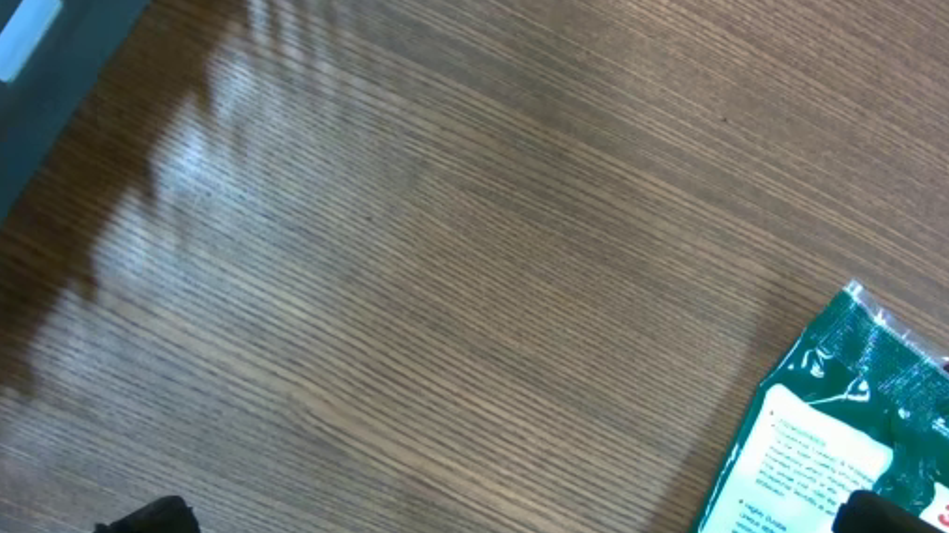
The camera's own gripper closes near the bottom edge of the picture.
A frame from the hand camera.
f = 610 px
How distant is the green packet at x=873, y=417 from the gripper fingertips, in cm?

About 18.9 centimetres

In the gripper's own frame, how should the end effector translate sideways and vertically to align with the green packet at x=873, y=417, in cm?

Right 13.4 centimetres / down 6.3 centimetres

